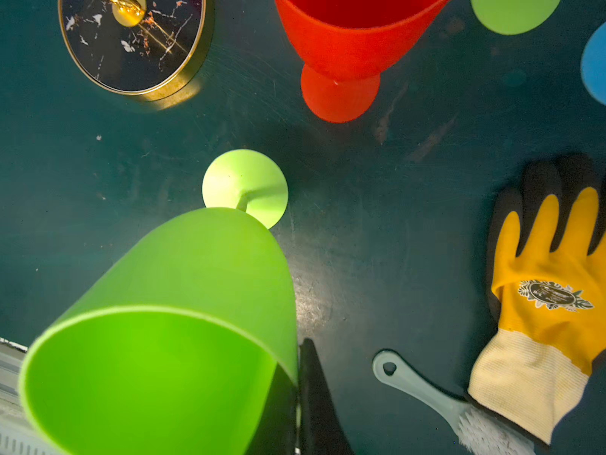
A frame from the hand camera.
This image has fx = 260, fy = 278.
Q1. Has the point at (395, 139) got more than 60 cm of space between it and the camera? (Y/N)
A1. N.

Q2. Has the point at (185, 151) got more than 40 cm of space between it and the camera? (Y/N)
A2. N.

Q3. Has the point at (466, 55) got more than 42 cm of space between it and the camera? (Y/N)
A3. N.

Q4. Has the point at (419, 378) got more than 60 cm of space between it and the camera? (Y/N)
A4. N.

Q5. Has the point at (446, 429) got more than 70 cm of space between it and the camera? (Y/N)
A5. N.

